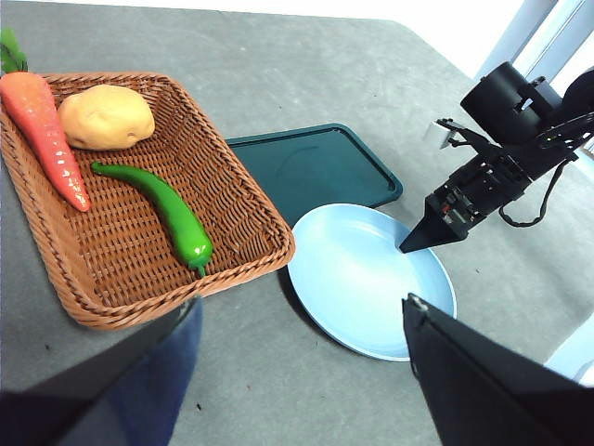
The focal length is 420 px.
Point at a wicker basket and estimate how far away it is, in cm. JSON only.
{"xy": [243, 199], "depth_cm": 42.6}
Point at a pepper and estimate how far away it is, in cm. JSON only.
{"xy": [162, 212], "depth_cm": 39.7}
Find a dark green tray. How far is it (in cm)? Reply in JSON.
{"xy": [320, 167], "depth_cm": 57.7}
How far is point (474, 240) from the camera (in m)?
0.596
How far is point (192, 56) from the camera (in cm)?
65.9
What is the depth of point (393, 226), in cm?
52.4
